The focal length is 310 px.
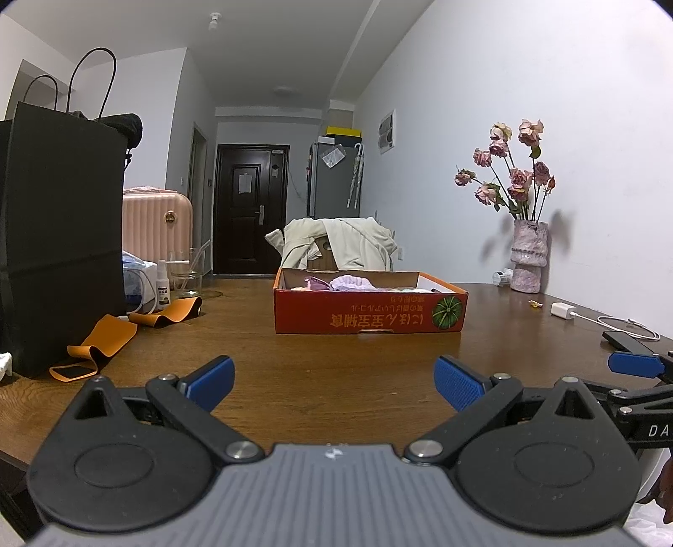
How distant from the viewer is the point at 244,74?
3.04 m

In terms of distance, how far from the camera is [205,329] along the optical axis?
46.9cm

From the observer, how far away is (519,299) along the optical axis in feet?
2.60

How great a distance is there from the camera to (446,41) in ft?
4.52

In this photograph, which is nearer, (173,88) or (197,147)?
(173,88)

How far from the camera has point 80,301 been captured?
33.3 cm

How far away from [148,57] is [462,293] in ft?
11.61

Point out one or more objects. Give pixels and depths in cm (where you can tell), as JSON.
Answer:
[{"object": "orange-red cardboard box", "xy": [370, 314], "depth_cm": 48.9}, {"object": "wooden table", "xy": [336, 361], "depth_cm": 39.2}, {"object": "small bottle", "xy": [163, 286], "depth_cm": 53.8}, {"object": "glass", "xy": [187, 274]}, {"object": "black paper bag", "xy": [58, 244]}]

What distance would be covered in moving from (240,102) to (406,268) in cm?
364.8

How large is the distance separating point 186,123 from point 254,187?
1940mm

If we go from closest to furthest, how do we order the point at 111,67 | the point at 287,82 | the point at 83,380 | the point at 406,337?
the point at 83,380
the point at 406,337
the point at 111,67
the point at 287,82

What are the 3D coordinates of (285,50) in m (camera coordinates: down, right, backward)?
(-2.337, -0.504, -2.526)

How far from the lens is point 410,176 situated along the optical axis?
206.5 centimetres

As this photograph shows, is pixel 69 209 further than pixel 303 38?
No

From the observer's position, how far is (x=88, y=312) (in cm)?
35.5

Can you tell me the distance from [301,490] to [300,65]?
3.77m

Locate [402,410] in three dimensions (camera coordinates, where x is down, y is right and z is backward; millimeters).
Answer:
(127, 66, -285)

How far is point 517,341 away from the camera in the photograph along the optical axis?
1.557ft
